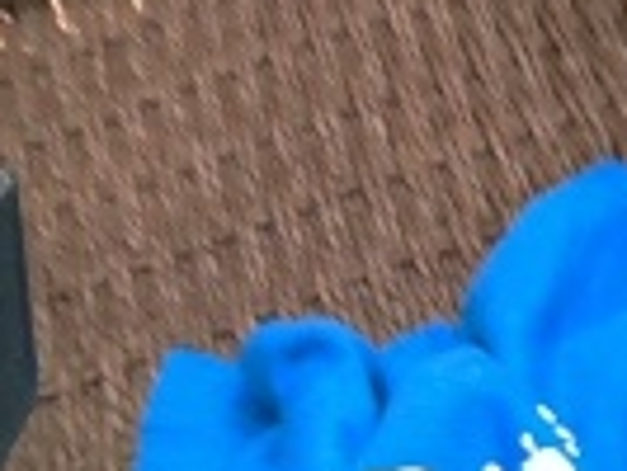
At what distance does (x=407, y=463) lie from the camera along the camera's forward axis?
15.0cm

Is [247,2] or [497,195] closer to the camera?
[497,195]

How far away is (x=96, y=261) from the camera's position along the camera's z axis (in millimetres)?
266

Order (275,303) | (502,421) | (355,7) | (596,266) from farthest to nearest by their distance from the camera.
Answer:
(355,7) > (275,303) > (596,266) > (502,421)

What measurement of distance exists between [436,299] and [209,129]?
0.269 ft

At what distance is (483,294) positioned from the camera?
0.684ft

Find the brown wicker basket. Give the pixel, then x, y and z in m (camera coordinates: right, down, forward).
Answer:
[332, 44], at (0.006, -0.055, 0.293)

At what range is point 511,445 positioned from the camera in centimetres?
15.4

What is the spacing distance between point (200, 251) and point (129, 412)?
1.76 inches

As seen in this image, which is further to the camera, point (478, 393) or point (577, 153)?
point (577, 153)

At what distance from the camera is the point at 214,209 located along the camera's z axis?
269 mm

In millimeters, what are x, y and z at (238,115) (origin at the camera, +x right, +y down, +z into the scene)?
(-21, -34, 285)

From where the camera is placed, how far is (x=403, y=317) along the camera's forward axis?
24.5 cm

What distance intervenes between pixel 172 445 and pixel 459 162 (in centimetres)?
10.3

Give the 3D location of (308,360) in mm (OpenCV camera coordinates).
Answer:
(-1, 24, 199)

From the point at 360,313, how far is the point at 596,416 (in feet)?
0.29

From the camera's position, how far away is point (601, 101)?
270 millimetres

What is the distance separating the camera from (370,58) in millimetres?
288
